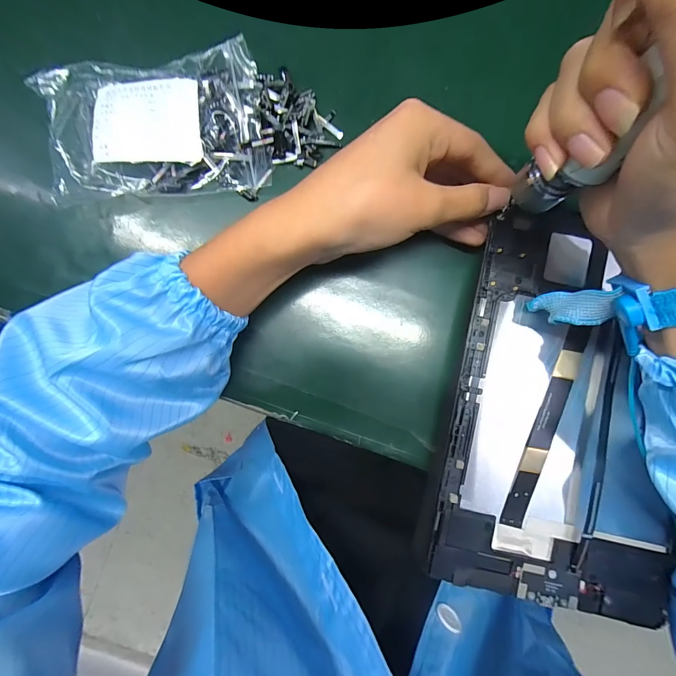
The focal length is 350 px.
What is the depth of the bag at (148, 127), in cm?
23.0
